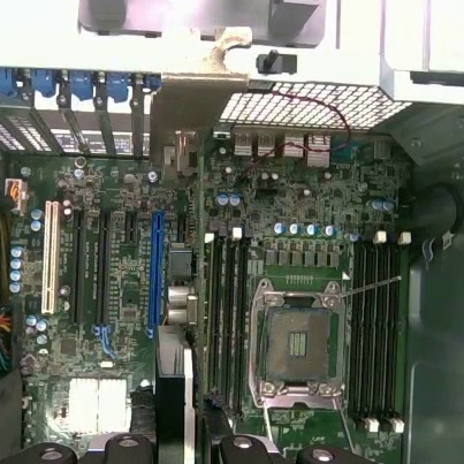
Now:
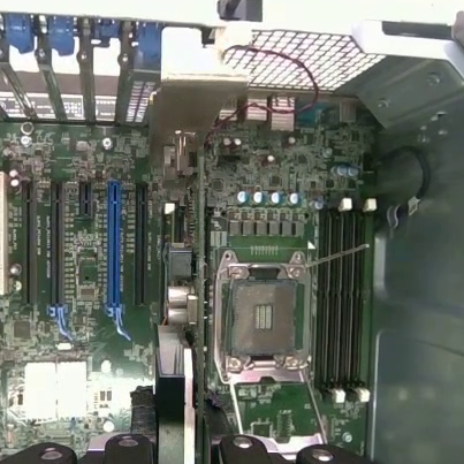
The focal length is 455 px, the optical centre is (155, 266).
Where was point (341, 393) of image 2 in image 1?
[374, 422]
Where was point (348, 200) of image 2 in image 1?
[382, 233]
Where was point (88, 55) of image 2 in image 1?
[139, 102]
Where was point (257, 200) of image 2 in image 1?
[293, 232]
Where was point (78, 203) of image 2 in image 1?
[124, 231]
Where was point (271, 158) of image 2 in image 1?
[307, 192]
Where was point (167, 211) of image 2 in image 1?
[207, 240]
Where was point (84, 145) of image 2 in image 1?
[131, 178]
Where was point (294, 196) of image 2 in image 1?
[329, 228]
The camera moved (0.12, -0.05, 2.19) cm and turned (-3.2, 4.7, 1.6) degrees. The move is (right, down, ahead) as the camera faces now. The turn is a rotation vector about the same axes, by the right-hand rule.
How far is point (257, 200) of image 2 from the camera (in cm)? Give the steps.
Match in image 1: (293, 232)
Lens distortion: small
Without the rotation = (293, 232) rotated by (3.2, -4.7, -1.6) degrees = (252, 204)
Shift in x = 252 - 257 = -5 px, too small to triangulate
Depth by eye ≈ 34.5 cm
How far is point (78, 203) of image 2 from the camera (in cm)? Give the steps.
Match in image 1: (124, 231)
Lens distortion: small
Without the rotation = (124, 231) rotated by (3.2, -4.7, -1.6) degrees = (85, 206)
Shift in x = 85 - 78 = 7 px, too small to triangulate
Depth by eye ≈ 33.3 cm
